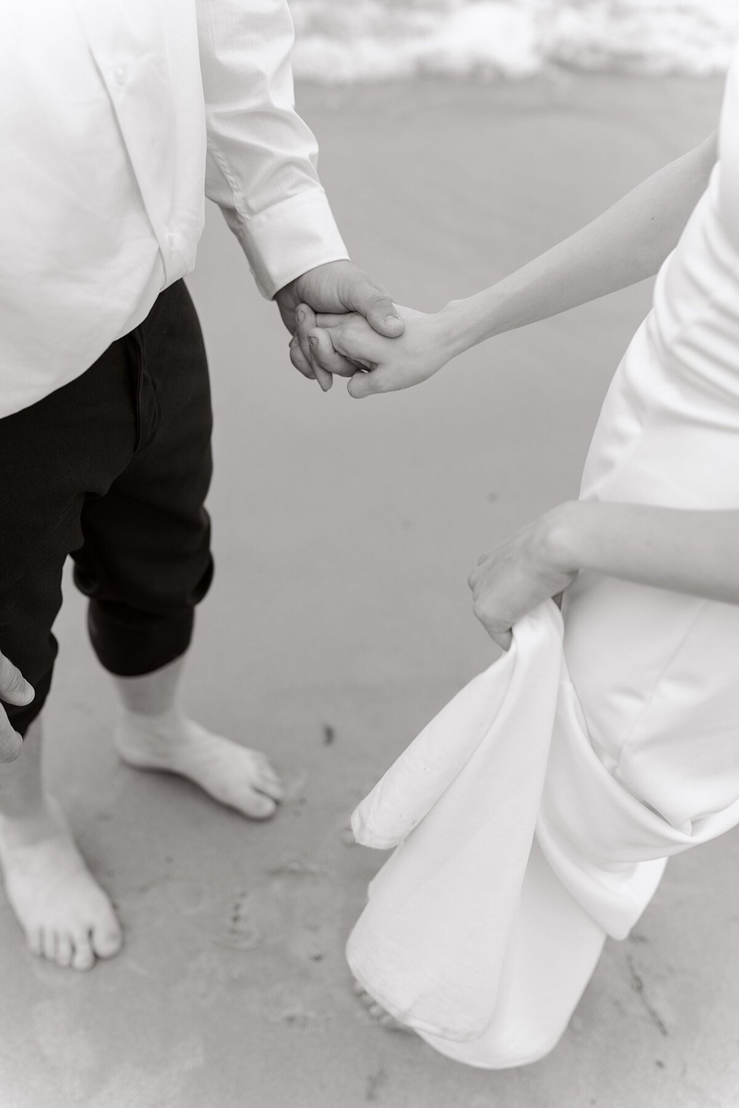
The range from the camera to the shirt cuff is 1.70 metres.
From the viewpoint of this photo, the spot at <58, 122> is 1.34 metres away.
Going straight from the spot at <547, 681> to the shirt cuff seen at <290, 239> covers 0.58 metres.
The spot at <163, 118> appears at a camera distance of 1.42 metres.
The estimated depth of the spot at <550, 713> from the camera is 1.44 metres.
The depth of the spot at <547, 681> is 1.43 metres.
